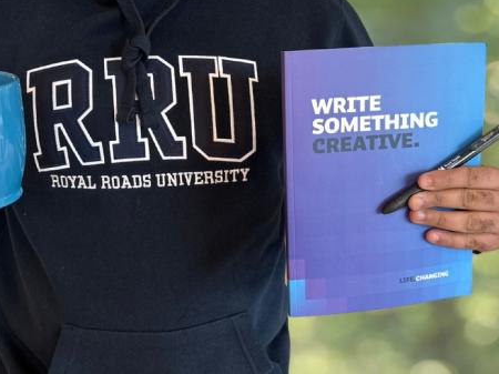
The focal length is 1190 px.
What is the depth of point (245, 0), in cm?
112.9
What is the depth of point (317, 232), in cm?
103.3
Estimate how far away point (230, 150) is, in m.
1.117
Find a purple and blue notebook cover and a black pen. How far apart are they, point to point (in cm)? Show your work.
Purple and blue notebook cover: pixel (372, 172), depth: about 102.5 cm
Black pen: pixel (452, 162), depth: about 102.8 cm
Difference in the image plane: about 7.1 cm
Depth difference = 102.8 - 102.5 = 0.3 cm
Straight-line distance = sqrt(difference in the image plane^2 + depth difference^2) = sqrt(7.1^2 + 0.3^2) = 7.1 cm
